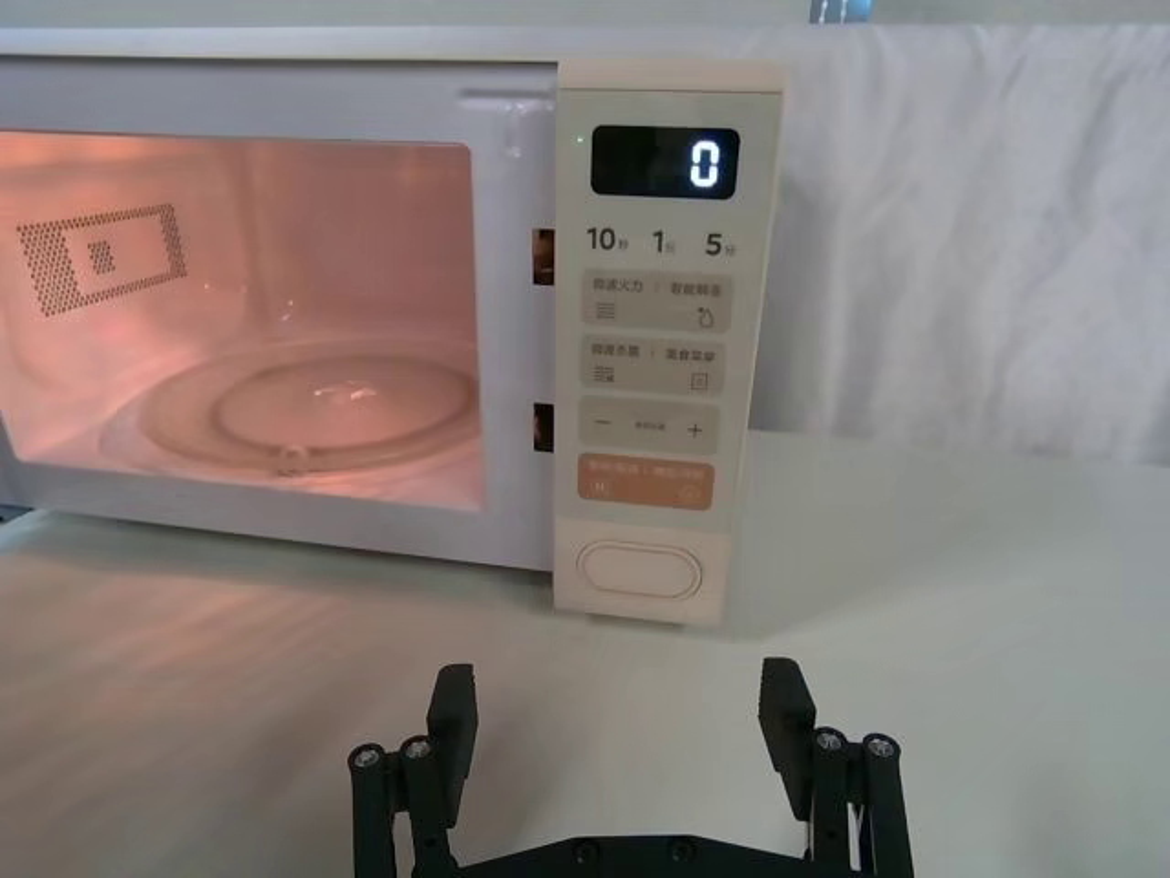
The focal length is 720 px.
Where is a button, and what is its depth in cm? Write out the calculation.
Location: (629, 575)
Endpoints: (578, 564), (701, 575)
Span in the image = sqrt((701 - 578)^2 + (575 - 564)^2) = 123 px
Real span: about 5.7 cm
Depth = focal length * real span / span in the image = 720 * 5.7 / 123 = 33.4 cm
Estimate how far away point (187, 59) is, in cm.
27.2
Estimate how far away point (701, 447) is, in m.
0.30
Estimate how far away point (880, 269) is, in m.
0.60
